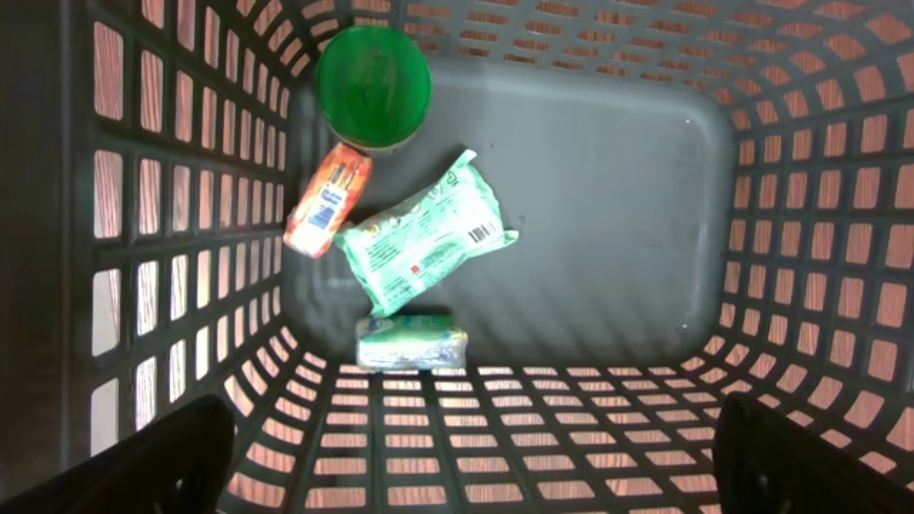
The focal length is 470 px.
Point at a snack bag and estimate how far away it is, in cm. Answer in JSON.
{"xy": [337, 183], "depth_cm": 29.3}
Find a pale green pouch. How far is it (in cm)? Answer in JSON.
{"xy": [417, 240], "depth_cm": 33.1}
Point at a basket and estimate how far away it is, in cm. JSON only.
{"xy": [166, 309], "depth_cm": 17.5}
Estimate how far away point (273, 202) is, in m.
0.30
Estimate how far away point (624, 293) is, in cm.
39.2
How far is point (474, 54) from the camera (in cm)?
33.2
